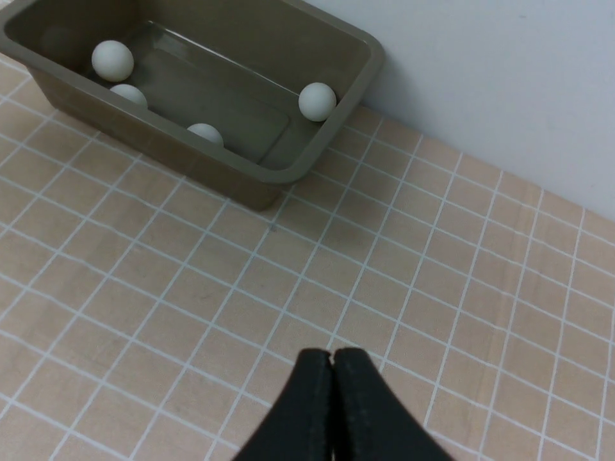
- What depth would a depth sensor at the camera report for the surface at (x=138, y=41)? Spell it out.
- sixty-four centimetres
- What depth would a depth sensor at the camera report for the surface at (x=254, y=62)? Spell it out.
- sixty-four centimetres
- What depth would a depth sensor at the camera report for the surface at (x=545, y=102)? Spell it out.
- fifty-seven centimetres
